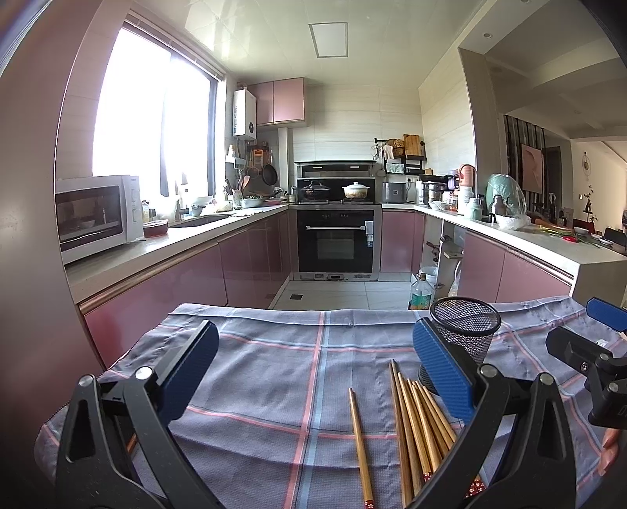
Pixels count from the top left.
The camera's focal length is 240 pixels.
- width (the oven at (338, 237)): 0.82 meters
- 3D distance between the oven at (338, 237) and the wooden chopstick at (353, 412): 2.18 meters
